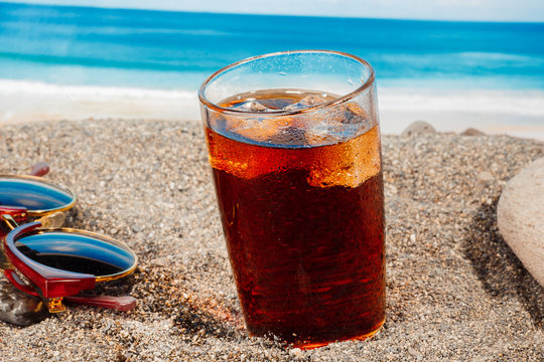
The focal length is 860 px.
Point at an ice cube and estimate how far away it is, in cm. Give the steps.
Position in the image: (258, 128)
Opposite edges: (227, 128), (290, 124)
Size in the image = sqrt((290 - 227)^2 + (128 - 124)^2) = 63 px
Real size ≈ 2.6 cm
Distance from the camera = focal length * real size / size in the image = 860 * 2.6 / 63 = 35.5 cm
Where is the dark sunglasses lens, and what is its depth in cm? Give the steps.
Position in the image: (77, 252)
Opposite edges: (15, 242), (135, 261)
Size in the image = sqrt((135 - 15)^2 + (261 - 242)^2) = 121 px
Real size ≈ 6.2 cm
Distance from the camera = focal length * real size / size in the image = 860 * 6.2 / 121 = 44.1 cm
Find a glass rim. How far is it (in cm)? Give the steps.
Position in the image: (287, 112)
Opposite edges: (198, 94), (374, 77)
Size in the image = sqrt((374 - 198)^2 + (94 - 77)^2) = 177 px
Real size ≈ 7.1 cm
Distance from the camera = focal length * real size / size in the image = 860 * 7.1 / 177 = 34.5 cm
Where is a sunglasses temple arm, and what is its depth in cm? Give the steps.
Position in the image: (104, 302)
Opposite edges: (64, 299), (135, 304)
Size in the image = sqrt((135 - 64)^2 + (304 - 299)^2) = 71 px
Real size ≈ 3.5 cm
Distance from the camera = focal length * real size / size in the image = 860 * 3.5 / 71 = 42.4 cm
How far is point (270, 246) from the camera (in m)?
0.371
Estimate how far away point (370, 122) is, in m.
0.367
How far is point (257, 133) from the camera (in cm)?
35.5
